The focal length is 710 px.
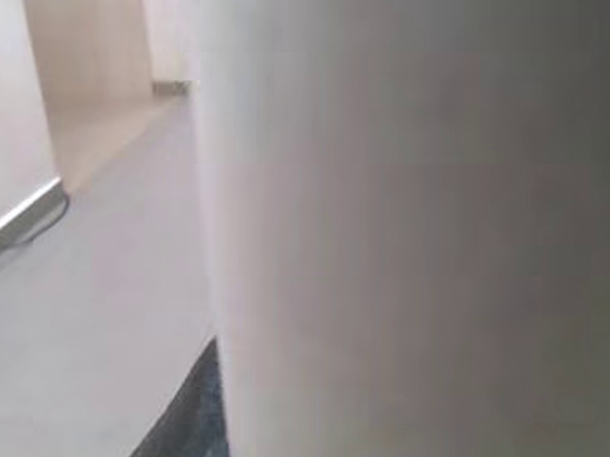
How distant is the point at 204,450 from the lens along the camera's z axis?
0.069 metres

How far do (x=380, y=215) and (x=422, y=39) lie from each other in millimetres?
13

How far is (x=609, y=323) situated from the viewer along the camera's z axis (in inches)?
1.99

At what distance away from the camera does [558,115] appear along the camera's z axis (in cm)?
4.7

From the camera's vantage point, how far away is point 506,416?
56 millimetres

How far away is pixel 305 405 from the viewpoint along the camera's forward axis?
61 mm

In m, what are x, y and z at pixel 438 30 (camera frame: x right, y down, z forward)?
(0.009, -0.013, 0.047)

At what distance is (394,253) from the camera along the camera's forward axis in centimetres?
5.3

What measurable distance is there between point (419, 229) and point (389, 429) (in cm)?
1.8

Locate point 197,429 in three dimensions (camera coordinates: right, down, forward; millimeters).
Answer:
(-11, 20, 71)

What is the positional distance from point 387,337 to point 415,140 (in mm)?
16

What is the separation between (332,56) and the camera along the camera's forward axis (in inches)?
2.00

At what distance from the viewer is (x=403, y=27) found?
48 millimetres

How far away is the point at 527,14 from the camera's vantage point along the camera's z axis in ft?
0.150

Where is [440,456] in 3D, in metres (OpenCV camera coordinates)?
(0.011, 0.019, 0.058)

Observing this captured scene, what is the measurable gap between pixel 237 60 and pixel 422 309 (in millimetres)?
24

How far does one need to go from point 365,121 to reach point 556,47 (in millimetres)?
14
